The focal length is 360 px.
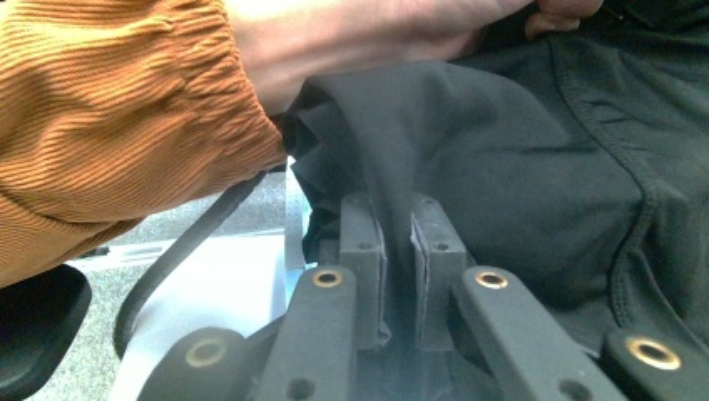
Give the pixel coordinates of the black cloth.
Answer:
[534,167]

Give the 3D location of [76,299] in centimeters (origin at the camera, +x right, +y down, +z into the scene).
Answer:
(-16.9, 6.1, 21.9)

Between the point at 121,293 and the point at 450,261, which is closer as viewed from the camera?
the point at 450,261

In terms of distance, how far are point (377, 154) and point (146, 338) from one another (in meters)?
0.247

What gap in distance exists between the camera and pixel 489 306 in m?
0.062

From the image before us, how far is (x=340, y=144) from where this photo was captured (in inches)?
3.95

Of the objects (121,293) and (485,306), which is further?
(121,293)

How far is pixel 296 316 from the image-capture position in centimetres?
6.0

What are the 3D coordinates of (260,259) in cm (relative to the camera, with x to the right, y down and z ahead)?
(-7.8, 5.0, 30.4)

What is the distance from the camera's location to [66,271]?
9.03 inches

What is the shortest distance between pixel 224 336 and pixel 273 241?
0.267 m

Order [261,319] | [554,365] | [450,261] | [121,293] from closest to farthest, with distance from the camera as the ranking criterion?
1. [554,365]
2. [450,261]
3. [261,319]
4. [121,293]

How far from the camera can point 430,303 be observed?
77 millimetres

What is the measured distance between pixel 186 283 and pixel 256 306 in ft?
0.216

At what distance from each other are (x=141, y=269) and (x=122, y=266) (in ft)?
0.219

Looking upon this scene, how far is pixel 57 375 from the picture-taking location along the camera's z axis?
0.882 metres

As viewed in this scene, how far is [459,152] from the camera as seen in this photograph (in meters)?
0.126

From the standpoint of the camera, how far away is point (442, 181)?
0.400 feet
